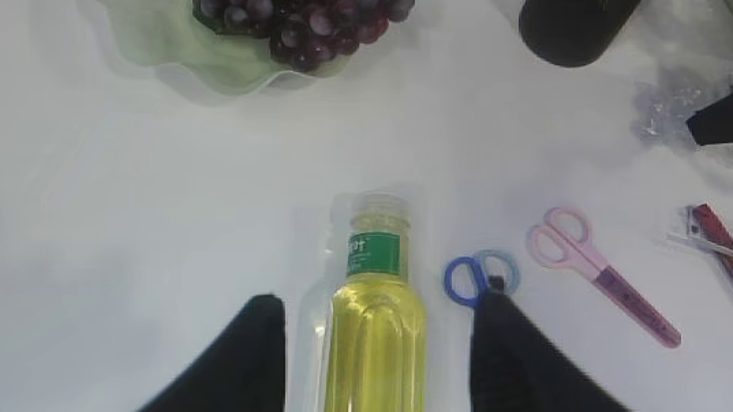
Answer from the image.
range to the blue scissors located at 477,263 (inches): 18.8
